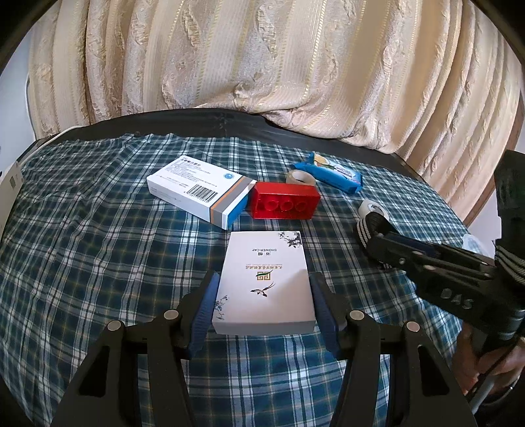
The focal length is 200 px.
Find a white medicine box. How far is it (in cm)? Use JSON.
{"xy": [200, 191], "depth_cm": 18.1}
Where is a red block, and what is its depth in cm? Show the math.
Pixel: (284, 200)
Edge pixels: (249, 200), (319, 201)
Apparent size = √((319 - 249)² + (201 - 200)²) = 70 px
Actual size ≈ 7.0 cm
Distance = focal length · actual size / apparent size = 200 · 7.0 / 70 = 20.0 cm
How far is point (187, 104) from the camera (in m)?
0.377
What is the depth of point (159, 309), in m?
0.117
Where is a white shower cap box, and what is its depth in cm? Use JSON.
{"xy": [264, 282], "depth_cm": 11.7}
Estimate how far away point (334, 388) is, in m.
0.098
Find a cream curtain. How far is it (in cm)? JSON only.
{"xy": [262, 66], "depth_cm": 33.1}
